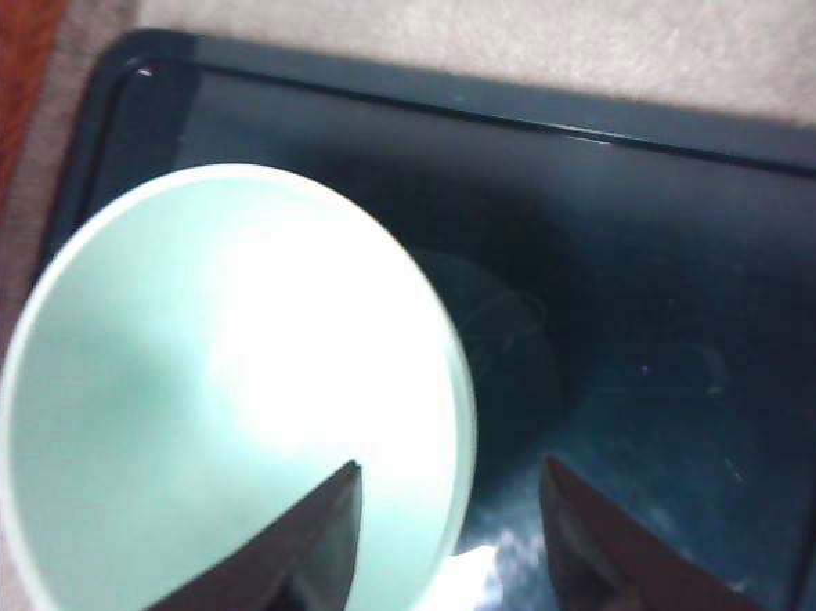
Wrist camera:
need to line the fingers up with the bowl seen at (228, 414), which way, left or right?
Looks like left.

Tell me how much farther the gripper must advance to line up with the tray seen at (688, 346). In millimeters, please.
44mm forward.

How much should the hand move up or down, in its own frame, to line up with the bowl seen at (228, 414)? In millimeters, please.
Shift 23mm down.

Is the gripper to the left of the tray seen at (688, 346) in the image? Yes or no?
yes

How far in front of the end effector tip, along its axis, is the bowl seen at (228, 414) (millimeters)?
Still 69mm.

